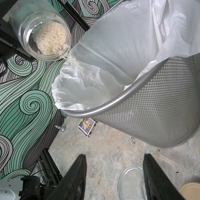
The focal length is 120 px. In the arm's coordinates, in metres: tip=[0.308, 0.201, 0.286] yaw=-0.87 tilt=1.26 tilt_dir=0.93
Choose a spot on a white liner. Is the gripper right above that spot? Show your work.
White liner: at (124, 38)
Going straight down, the gripper lands at: (188, 190)
Gap right in the picture ≈ -0.012 m
Gap up in the picture ≈ 0.296 m
Picture right, in the arm's axes = (cos(yaw), sin(yaw)) = (cos(-0.87), sin(-0.87)) = (0.645, -0.764)
Picture up, in the arm's axes = (-sin(yaw), cos(yaw)) = (0.764, 0.645)
Move = gap right × picture right + gap up × picture up = -0.012 × (0.645, -0.764) + 0.296 × (0.764, 0.645) = (0.218, 0.200) m
Goal = tip + move = (0.308, 0.201) + (0.218, 0.200) = (0.526, 0.401) m
Distance to move = √(0.218² + 0.200²) = 0.296 m
Lined up (within 0.02 m)? 0.296 ≥ 0.02, so no
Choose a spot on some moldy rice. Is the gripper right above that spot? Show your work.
Moldy rice: at (50, 37)
Going straight down, the gripper lands at: (188, 190)
Gap right in the picture ≈ -0.091 m
Gap up in the picture ≈ 0.183 m
Picture right, in the arm's axes = (cos(yaw), sin(yaw)) = (cos(-0.87), sin(-0.87)) = (0.645, -0.764)
Picture up, in the arm's axes = (-sin(yaw), cos(yaw)) = (0.764, 0.645)
Move = gap right × picture right + gap up × picture up = -0.091 × (0.645, -0.764) + 0.183 × (0.764, 0.645) = (0.081, 0.188) m
Goal = tip + move = (0.308, 0.201) + (0.081, 0.188) = (0.389, 0.389) m
Distance to move = √(0.081² + 0.188²) = 0.205 m
Lined up (within 0.02 m)? 0.205 ≥ 0.02, so no
